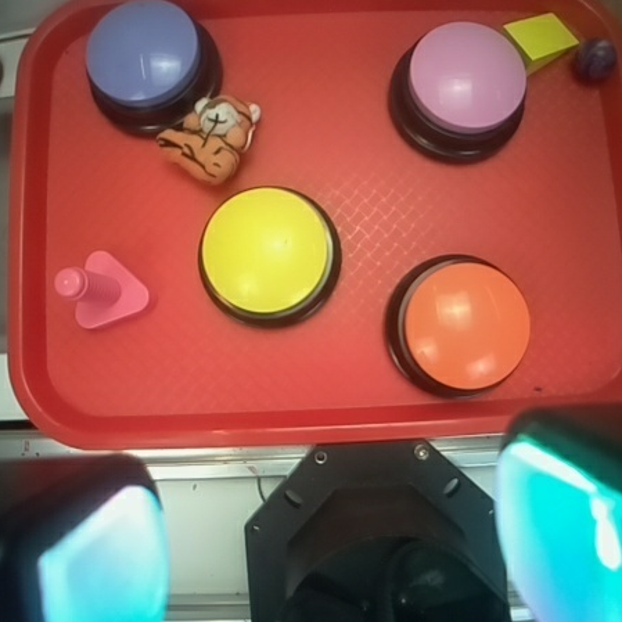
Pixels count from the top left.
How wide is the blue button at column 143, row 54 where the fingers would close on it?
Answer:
8.1 centimeters
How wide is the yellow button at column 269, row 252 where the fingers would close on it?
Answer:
8.1 centimeters
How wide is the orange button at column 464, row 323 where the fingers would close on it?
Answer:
7.3 centimeters
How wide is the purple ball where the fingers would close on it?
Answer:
2.8 centimeters
